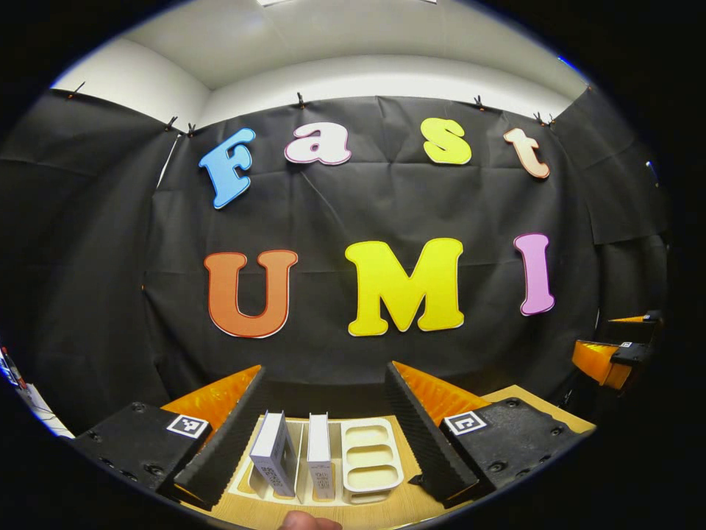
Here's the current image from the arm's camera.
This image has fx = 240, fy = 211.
[request] Please report the distance between the lens and the spot at (492, 142).
A: 25.1 inches
B: 9.1 inches
C: 41.7 inches
D: 15.1 inches
[reply] A
[request] What's the distance from my viewpoint to the spot at (248, 301)?
A: 43.3 inches
B: 23.9 inches
C: 78.4 inches
[reply] B
[request] camera to the spot at (473, 159) distance pls
A: 54.3 inches
B: 26.2 inches
[reply] B
[request] what depth is the spot at (507, 297) at
A: 16.1 inches
B: 35.8 inches
C: 24.0 inches
D: 53.3 inches
[reply] C
[request] The spot at (490, 200) — depth?
A: 52.4 inches
B: 24.9 inches
[reply] B
[request] Compute the norm of the vector from the spot at (343, 202) to the spot at (490, 200).
A: 54.4 inches
B: 18.5 inches
C: 31.7 inches
D: 93.3 inches
[reply] B
[request] What's the depth to the spot at (343, 202)?
A: 110.2 inches
B: 12.1 inches
C: 25.3 inches
D: 52.8 inches
[reply] C
[request] Is the spot at (480, 277) in excess of 11 inches from the lens?
A: Yes
B: No
[reply] A
